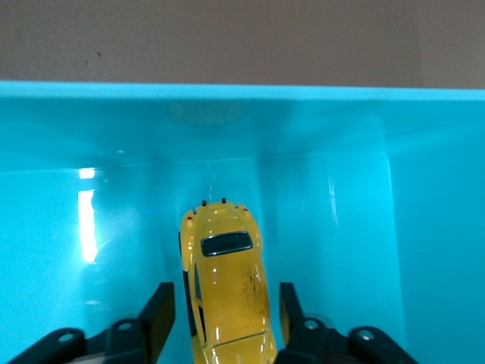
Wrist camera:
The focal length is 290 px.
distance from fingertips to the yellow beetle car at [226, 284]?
3.0 cm

